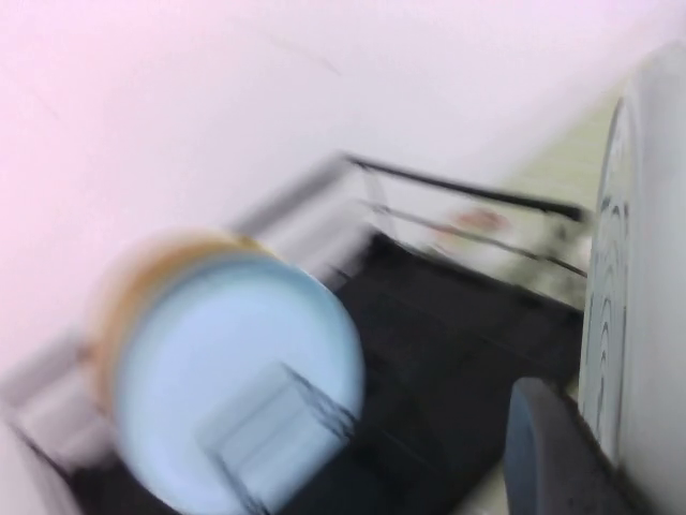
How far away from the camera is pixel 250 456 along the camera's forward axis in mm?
502

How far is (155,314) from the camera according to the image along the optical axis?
46.2 cm

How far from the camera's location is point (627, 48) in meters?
0.925

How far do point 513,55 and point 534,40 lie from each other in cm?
4.1

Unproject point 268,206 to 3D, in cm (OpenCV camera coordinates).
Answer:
(-7.1, -6.0, 64.0)

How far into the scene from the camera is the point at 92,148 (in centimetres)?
53.2

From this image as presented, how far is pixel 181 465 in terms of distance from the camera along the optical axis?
0.478 m

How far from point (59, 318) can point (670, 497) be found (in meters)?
0.535

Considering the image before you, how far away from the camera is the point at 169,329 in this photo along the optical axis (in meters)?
0.464

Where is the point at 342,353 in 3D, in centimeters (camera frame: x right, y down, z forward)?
(0.2, 7.1, 53.0)

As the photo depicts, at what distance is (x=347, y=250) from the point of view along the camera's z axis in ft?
2.332

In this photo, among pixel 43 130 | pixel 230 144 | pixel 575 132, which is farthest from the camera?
pixel 575 132

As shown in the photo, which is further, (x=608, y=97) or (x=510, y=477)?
(x=608, y=97)

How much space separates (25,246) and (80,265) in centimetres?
4.6

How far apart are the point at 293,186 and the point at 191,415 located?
26.4 centimetres

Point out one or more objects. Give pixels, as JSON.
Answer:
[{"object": "plate", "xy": [643, 268]}]

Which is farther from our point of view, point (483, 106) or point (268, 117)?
point (483, 106)

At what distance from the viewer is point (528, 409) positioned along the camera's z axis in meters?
0.100
